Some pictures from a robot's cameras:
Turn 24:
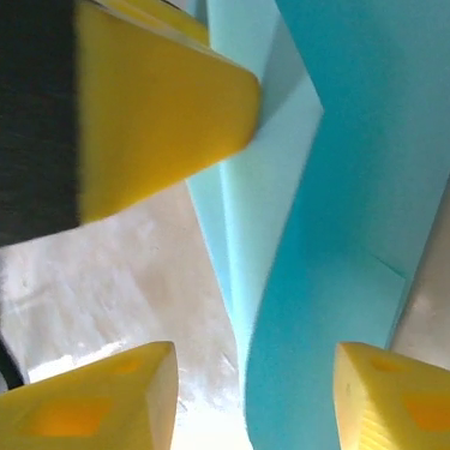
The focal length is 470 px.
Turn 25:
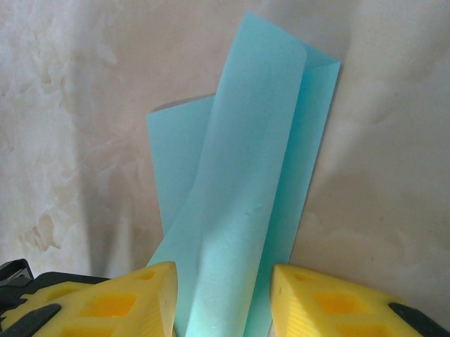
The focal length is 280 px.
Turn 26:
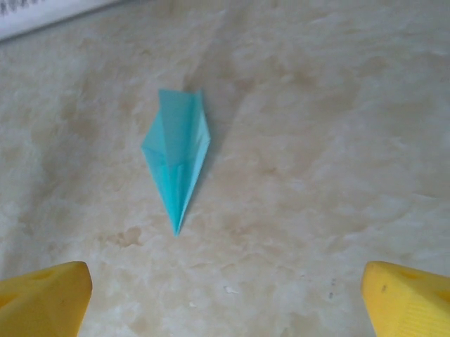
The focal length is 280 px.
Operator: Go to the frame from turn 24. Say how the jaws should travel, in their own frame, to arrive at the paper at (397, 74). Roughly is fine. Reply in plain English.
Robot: In the tool frame, the paper at (397, 74) is offset from the fingertips by 3 cm right, 5 cm up and 3 cm forward.
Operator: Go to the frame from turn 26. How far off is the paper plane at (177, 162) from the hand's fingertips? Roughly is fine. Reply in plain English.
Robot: The paper plane at (177, 162) sits 29 cm from the gripper's fingertips.
